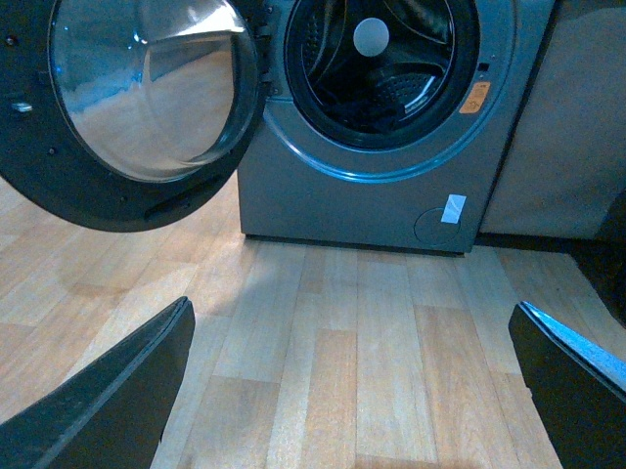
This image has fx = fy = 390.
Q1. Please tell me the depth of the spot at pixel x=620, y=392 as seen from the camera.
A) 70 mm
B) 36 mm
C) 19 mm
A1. A) 70 mm

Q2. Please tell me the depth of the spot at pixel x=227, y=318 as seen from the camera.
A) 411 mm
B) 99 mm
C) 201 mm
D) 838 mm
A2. D) 838 mm

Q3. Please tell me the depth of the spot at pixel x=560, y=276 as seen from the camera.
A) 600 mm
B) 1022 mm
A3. B) 1022 mm

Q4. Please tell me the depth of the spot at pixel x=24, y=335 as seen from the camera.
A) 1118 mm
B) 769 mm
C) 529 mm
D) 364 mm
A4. B) 769 mm

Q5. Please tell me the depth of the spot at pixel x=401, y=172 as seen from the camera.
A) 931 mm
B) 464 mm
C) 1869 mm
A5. A) 931 mm

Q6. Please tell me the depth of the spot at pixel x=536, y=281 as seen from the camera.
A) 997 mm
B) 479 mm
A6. A) 997 mm

